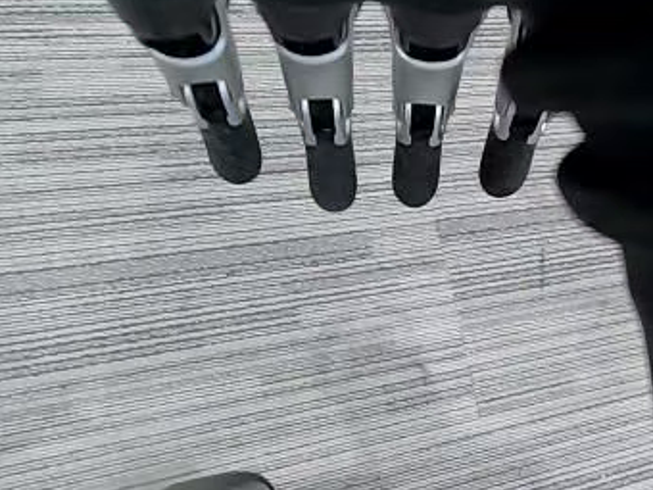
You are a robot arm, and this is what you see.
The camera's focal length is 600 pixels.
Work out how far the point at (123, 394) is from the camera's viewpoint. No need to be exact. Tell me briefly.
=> Around 0.55 m.
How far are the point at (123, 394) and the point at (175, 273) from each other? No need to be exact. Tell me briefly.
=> Straight line: 0.12 m.
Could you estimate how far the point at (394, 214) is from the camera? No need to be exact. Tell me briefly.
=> 0.62 m, roughly.
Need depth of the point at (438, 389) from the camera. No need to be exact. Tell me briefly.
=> Approximately 0.59 m.
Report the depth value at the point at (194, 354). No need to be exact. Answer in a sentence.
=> It's 0.56 m away.
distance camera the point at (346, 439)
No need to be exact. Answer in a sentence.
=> The depth is 0.56 m.
